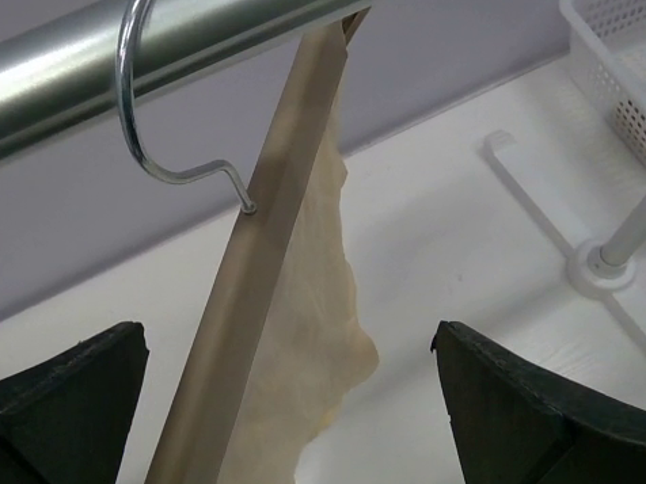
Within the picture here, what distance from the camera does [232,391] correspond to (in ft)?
0.507

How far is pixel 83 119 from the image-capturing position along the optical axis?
9.9 cm

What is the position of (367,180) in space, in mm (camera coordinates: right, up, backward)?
(51, 70, -621)

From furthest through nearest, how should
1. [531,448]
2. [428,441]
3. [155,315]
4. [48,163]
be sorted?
1. [155,315]
2. [428,441]
3. [48,163]
4. [531,448]

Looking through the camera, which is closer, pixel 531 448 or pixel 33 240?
pixel 531 448

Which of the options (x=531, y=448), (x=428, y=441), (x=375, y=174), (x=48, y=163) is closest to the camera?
(x=531, y=448)

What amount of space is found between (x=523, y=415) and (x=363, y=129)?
0.563m

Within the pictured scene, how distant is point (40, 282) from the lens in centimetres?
57.4

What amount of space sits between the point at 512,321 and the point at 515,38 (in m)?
0.325

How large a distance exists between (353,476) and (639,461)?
1.523 ft

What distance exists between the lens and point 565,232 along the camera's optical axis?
553mm

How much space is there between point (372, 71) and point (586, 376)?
1.201 feet

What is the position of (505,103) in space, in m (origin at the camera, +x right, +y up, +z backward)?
(0.220, 0.166, -0.653)

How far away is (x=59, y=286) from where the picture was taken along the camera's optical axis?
0.590 metres

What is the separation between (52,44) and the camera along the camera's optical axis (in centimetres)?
9.5

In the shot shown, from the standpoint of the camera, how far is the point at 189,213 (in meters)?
0.601

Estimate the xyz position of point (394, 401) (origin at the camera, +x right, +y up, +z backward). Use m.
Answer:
(0.069, -0.155, -0.506)

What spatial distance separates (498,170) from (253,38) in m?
0.546

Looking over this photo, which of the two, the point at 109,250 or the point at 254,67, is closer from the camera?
the point at 254,67

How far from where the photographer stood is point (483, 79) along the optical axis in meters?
0.659

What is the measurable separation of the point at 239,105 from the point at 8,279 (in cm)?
30.6

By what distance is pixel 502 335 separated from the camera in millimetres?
526

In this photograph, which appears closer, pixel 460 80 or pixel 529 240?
pixel 529 240
